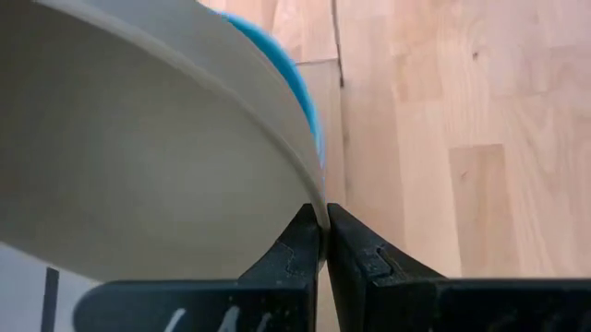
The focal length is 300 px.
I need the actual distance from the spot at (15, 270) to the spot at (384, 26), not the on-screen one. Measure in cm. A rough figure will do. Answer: 182
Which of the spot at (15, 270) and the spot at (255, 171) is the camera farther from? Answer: spot at (15, 270)
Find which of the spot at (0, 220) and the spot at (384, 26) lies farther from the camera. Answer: spot at (384, 26)
